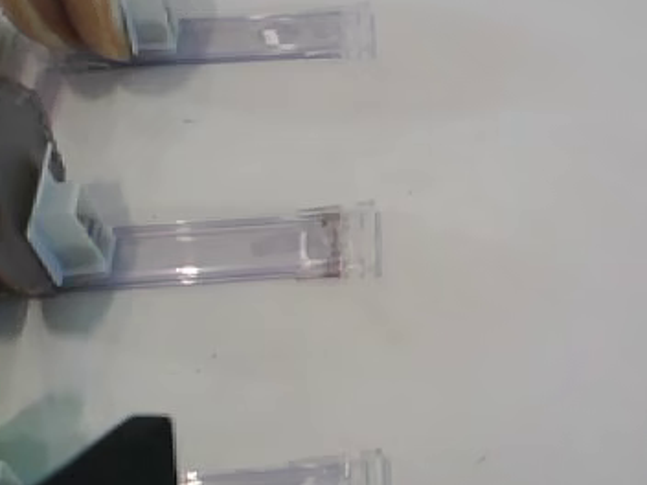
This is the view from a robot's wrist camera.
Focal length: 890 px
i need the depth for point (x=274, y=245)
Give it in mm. 389 mm
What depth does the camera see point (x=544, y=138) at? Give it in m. 0.421 m
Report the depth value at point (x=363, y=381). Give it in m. 0.342 m
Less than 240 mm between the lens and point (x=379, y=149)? no
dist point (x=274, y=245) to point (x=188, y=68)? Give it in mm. 128 mm
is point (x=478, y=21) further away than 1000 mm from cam no
